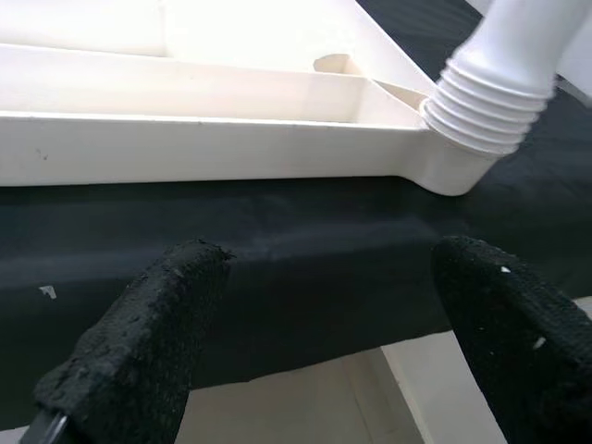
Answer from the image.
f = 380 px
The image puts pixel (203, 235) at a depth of 17.1 cm.
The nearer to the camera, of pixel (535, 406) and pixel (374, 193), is pixel (535, 406).
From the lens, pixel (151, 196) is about 17.9 cm away.
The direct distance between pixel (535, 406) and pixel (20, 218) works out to 18.4 cm.
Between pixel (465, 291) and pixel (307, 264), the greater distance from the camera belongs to pixel (307, 264).
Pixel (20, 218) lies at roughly 15.7 cm from the camera.
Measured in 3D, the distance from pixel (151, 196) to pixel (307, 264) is 8.1 cm.
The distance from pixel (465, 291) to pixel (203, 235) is 11.9 cm.
